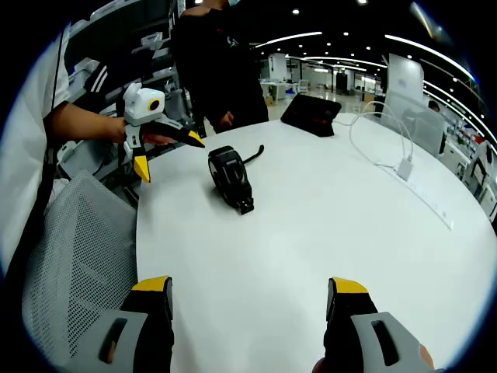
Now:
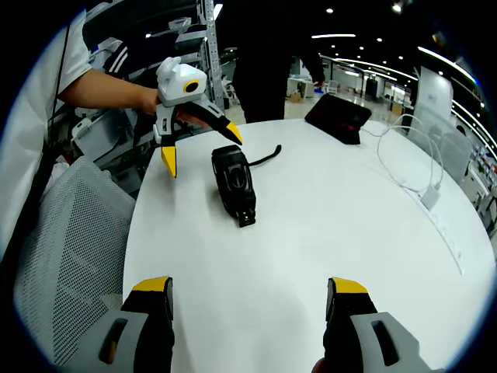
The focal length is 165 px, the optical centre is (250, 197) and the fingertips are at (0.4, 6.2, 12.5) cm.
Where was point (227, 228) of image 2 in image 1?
[229, 217]
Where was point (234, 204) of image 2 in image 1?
[234, 195]
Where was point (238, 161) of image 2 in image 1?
[234, 157]
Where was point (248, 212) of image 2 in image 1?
[247, 201]
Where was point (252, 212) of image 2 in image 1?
[250, 200]
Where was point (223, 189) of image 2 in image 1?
[222, 184]
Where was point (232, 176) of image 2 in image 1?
[231, 170]
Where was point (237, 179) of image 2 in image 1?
[235, 172]
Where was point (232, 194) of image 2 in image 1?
[231, 187]
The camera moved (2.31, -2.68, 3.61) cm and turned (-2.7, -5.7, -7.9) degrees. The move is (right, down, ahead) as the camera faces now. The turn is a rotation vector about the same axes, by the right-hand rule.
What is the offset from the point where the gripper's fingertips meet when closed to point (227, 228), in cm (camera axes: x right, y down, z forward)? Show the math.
Match in image 1: (229, 217)
Lens distortion: small
Without the rotation = (229, 217) rotated by (2.7, 5.7, 7.9) degrees = (244, 207)
Disparity in y = 207 − 228 = -21 px
Pixels from centre = 207 − 197 = 10 px
Depth = (focal length × move down − pixels from centre × move ahead) / disparity = (165 × (-2.68) − 10 × 3.61) / (-21) = (-442.2 − 36.1) / (-21) = -478.3 / (-21) = 22.8 cm
Right of the camera ≈ -3.3 cm
Down from the camera ≈ 4.4 cm
Offset = (right, down, depth) − fingertips = (-3.3, 4.4, 22.8) − (0.4, 6.2, 12.5) = (-3.7, -1.8, 10.3) cm
Is that point where the fingertips would close? no
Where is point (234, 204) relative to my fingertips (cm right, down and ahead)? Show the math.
Match in image 1: (234, 195)
Lens distortion: small
Without the rotation = (234, 195) rotated by (2.7, 5.7, 7.9) degrees = (251, 186)
Disparity in y = 186 − 204 = -18 px
Pixels from centre = 186 − 197 = -11 px
Depth = (focal length × move down − pixels from centre × move ahead) / disparity = (165 × (-2.68) − (-11) × 3.61) / (-18) = (-442.2 − (-39.71)) / (-18) = -402.49 / (-18) = 22.4 cm
Right of the camera = (x − centre x) × depth / focal length = (234 − 250) × 22.4 / 165 = -2.2 cm
Down from the camera = (y − centre y) × depth / focal length = (204 − 197) × 22.4 / 165 = 1.0 cm
Offset = (right, down, depth) − fingertips = (-2.2, 1.0, 22.4) − (0.4, 6.2, 12.5) = (-2.6, -5.2, 9.9) cm
Is that point where the fingertips would close? no
